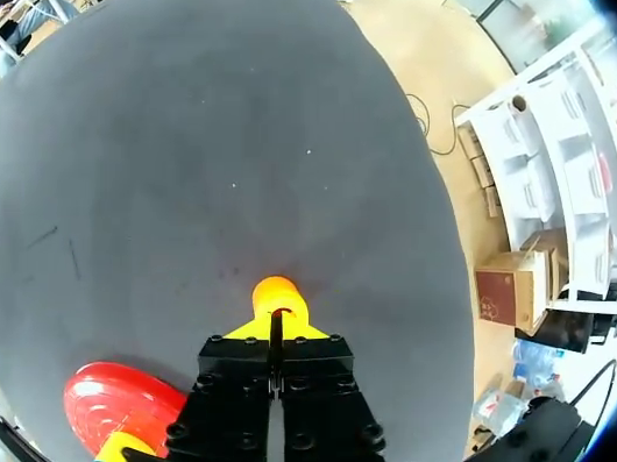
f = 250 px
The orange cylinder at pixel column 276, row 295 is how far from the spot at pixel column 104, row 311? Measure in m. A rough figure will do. approx. 0.15 meters
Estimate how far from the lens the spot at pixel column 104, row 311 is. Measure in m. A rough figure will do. approx. 0.14 meters
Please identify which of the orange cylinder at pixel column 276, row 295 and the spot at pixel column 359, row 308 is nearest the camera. the orange cylinder at pixel column 276, row 295
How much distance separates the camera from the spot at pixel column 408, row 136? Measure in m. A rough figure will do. approx. 0.19 meters
